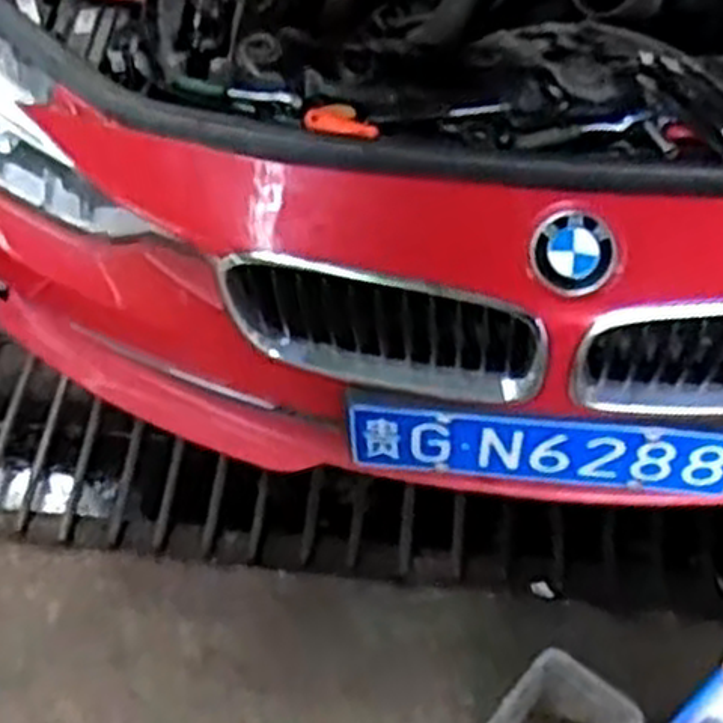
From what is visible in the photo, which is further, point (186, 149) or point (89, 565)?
point (89, 565)

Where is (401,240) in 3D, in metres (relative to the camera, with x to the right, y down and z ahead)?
(0.039, -0.120, 1.103)

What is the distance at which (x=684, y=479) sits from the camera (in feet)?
4.13

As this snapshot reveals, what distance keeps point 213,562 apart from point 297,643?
19.9cm

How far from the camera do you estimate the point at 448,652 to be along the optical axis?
1550 mm

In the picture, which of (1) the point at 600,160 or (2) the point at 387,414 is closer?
(1) the point at 600,160

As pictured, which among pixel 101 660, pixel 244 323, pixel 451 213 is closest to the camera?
pixel 451 213

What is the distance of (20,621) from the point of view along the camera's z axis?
1.57 metres

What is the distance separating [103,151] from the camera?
1172 mm

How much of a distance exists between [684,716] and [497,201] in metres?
0.76

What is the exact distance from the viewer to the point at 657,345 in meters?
1.16

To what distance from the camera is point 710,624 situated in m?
1.58

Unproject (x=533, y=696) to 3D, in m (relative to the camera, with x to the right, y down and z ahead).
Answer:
(0.220, 0.428, 1.443)

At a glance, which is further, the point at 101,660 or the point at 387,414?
the point at 101,660

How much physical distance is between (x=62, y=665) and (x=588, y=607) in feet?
2.44

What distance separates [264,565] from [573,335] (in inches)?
29.18

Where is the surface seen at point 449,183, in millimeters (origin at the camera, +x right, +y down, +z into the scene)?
(84, -171, 1064)

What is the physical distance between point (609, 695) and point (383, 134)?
771mm

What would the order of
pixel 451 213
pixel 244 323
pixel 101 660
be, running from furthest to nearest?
pixel 101 660, pixel 244 323, pixel 451 213

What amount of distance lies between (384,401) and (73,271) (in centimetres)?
39.2

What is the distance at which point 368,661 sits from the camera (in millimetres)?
1545

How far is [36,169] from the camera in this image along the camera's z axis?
1289 millimetres

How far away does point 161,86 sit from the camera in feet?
3.89
